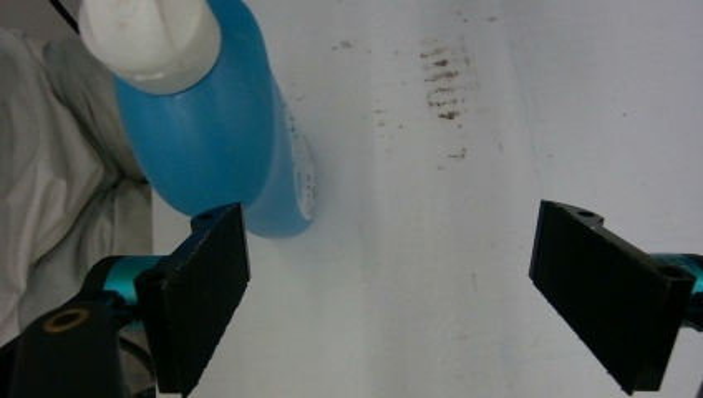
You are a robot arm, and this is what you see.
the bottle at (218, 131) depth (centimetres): 11.4
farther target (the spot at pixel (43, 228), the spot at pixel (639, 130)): spot at pixel (43, 228)
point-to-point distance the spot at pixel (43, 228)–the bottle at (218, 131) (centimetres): 35.4
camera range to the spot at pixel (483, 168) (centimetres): 28.0
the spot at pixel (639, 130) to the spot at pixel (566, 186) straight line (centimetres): 7.8
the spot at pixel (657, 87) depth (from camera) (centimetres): 29.1
